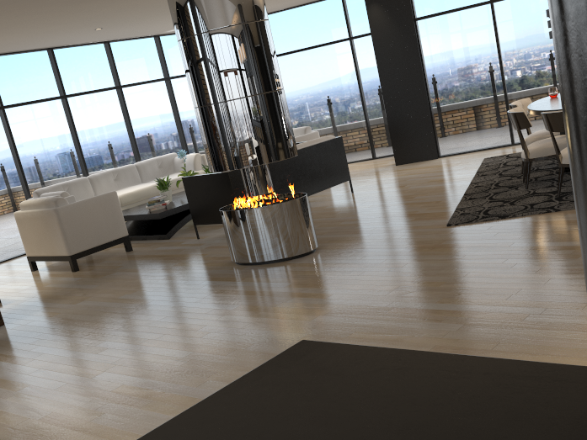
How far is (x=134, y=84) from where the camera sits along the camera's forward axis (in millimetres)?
12069

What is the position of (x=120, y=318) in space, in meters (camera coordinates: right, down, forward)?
(-1.39, 0.80, 6.02)

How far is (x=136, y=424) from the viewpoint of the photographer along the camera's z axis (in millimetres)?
3829

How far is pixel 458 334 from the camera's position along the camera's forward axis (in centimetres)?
405

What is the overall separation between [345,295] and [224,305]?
39.8 inches

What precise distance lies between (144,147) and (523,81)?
19.6 feet

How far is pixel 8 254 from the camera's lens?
1049 centimetres

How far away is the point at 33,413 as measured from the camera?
432 cm

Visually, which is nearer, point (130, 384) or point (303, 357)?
point (303, 357)

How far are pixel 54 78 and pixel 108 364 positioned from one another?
7277mm

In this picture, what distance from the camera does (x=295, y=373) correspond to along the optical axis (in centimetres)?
117

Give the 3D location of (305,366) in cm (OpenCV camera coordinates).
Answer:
(2, 24, 118)

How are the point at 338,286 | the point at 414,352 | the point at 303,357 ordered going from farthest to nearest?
the point at 338,286 → the point at 303,357 → the point at 414,352

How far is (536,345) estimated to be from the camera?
12.0 ft

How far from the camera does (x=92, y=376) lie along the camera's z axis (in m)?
4.74

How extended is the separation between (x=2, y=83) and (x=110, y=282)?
453cm

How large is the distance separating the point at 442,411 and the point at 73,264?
7.99 meters

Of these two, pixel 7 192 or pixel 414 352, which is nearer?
pixel 414 352

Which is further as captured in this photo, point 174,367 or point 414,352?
point 174,367

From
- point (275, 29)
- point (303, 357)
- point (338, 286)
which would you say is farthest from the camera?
point (275, 29)

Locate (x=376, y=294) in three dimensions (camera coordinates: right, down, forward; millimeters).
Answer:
(574, 515, 5126)

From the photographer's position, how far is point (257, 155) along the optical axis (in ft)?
21.4

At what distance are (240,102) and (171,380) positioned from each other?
2.88 m
